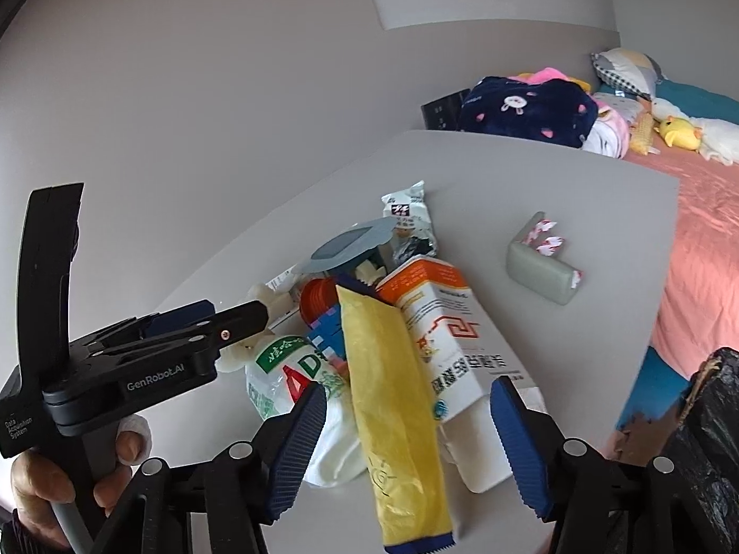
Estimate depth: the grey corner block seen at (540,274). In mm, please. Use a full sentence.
Along the camera's viewing axis, the grey corner block seen at (540,274) is 211 mm out.
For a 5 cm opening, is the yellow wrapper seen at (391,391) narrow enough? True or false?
True
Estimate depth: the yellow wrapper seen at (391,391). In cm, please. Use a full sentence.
The camera sees the yellow wrapper seen at (391,391) at a depth of 14.7 cm.
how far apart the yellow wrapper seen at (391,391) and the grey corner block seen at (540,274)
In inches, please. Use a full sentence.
In the real scene, the yellow wrapper seen at (391,391) and the grey corner block seen at (540,274) are separated by 5.2 in, point to point.
